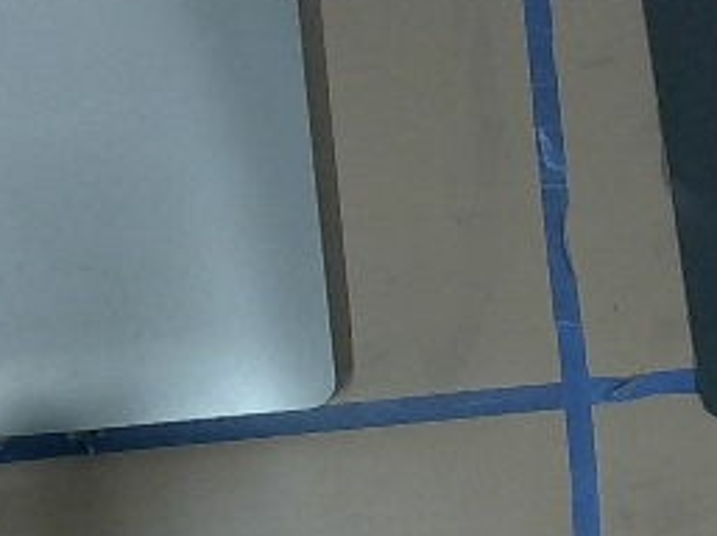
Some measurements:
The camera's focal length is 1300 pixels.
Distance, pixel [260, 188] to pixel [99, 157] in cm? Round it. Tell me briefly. Best guess: 6 centimetres.
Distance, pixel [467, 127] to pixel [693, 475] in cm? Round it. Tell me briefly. Best guess: 15 centimetres.
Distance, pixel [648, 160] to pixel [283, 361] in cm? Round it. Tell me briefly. Best guess: 15 centimetres.
